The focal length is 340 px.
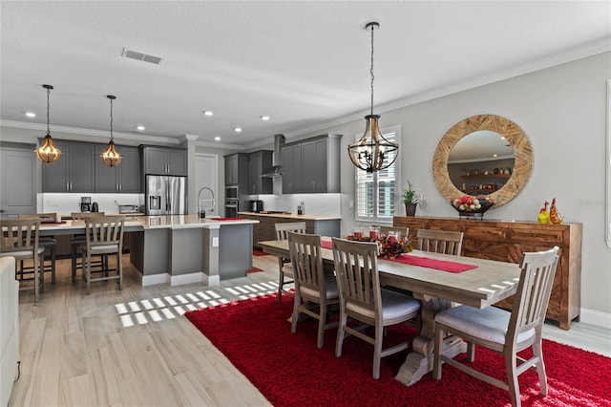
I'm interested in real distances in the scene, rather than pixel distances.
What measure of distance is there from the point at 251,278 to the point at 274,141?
12.5 feet

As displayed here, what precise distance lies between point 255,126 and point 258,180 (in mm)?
1756

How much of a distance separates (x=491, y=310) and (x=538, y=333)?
28 centimetres

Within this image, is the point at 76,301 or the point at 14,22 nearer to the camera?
the point at 14,22

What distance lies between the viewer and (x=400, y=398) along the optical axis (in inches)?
82.8

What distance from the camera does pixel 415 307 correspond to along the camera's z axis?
2.54 m

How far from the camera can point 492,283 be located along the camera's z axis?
82.7 inches

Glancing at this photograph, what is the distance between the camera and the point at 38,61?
3.70 metres

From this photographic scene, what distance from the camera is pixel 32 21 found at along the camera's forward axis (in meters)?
2.88

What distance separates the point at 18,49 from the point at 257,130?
4.50 metres

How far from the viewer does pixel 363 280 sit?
272cm

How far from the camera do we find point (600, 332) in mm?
3219

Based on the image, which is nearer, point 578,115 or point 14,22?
point 14,22

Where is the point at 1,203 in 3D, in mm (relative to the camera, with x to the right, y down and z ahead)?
(-5954, 9, 6754)

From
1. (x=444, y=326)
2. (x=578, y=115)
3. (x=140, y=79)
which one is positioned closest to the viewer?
(x=444, y=326)

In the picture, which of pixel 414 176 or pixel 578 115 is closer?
pixel 578 115

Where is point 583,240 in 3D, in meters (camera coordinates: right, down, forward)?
(2.80, 0.37, 3.47)

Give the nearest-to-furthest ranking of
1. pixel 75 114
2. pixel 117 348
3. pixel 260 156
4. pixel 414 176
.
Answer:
pixel 117 348, pixel 414 176, pixel 75 114, pixel 260 156

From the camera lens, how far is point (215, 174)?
930cm

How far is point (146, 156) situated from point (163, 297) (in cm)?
450

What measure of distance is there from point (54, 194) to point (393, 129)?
7.02 metres

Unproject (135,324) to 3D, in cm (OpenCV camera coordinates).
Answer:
(-165, 117, 335)

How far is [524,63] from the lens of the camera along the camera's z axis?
150 inches
